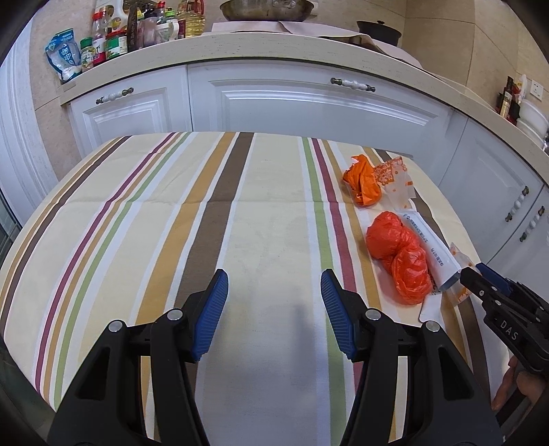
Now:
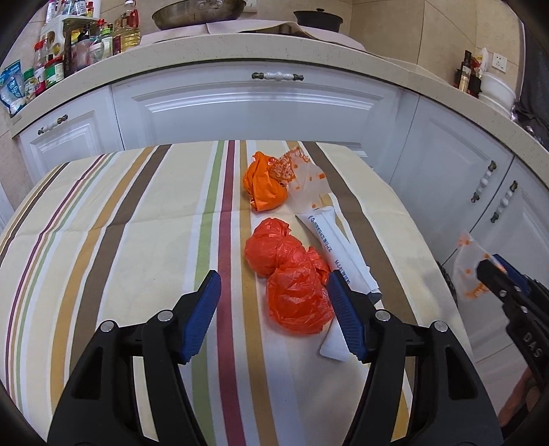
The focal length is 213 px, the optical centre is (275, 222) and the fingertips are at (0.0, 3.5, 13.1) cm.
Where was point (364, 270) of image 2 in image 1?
[453, 259]
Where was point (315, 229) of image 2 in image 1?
[411, 224]
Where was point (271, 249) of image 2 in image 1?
[396, 234]
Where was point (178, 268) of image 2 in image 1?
[302, 248]
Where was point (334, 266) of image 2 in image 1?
[430, 252]
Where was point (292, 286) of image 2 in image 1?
[416, 262]
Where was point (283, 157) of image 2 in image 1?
[385, 163]
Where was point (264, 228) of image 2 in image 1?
[386, 219]
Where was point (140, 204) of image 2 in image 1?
[242, 185]
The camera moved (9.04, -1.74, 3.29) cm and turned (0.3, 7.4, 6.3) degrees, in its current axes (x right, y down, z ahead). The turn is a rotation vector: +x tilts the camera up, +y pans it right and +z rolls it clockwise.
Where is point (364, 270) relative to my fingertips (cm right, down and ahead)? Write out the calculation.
Match in image 1: (453, 259)
Lens distortion: too large to triangulate
Depth ≈ 13.8 cm
Right of the camera ≈ 6.3 cm
Down from the camera ≈ 3.4 cm
Offset = (right, down, depth) - fingertips = (6.3, 3.4, 13.8) - (0.0, 3.5, 13.1) = (6.3, -0.1, 0.7) cm
Would the fingertips close on that exact spot? no
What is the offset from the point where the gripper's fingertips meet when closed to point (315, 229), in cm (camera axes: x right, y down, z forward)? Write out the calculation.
Match in image 1: (411, 224)
Lens distortion: too large to triangulate
Depth ≈ 18.9 cm
Right of the camera = (x - centre x) × depth / focal length = (315 - 275) × 18.9 / 213 = 3.5 cm
Down from the camera = (y - centre y) × depth / focal length = (229 - 222) × 18.9 / 213 = 0.6 cm
Offset = (right, down, depth) - fingertips = (3.5, 0.6, 18.9) - (0.0, 3.5, 13.1) = (3.5, -2.9, 5.8) cm
Would the fingertips close on that exact spot? no
